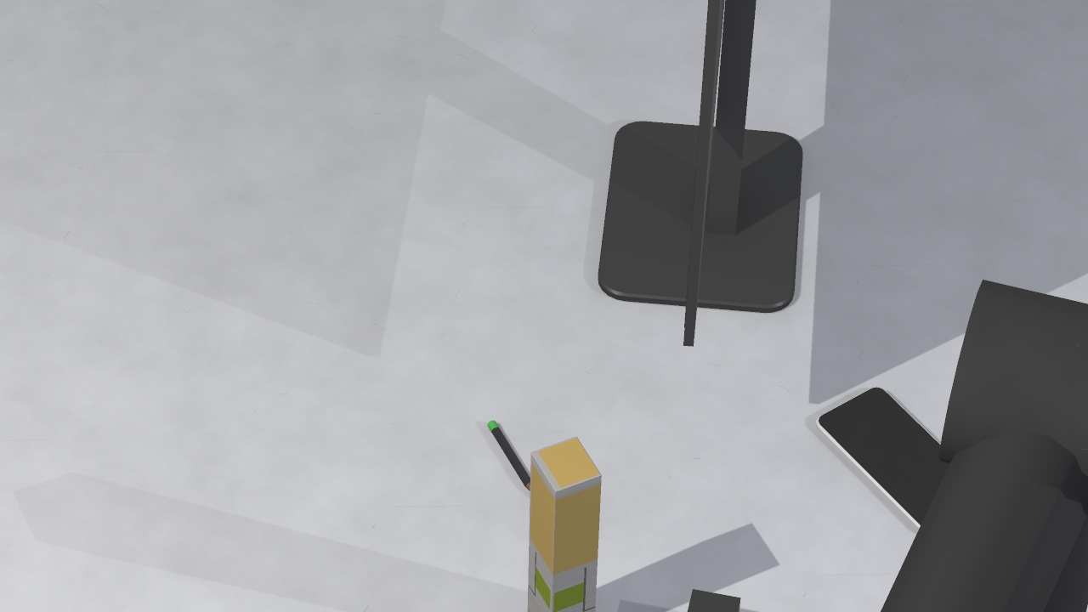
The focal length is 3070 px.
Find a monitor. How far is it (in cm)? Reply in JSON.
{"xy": [735, 201], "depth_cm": 265.7}
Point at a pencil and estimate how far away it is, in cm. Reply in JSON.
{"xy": [509, 453], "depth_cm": 251.4}
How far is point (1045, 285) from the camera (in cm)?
266.5
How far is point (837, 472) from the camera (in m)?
2.516
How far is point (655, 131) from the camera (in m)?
2.775
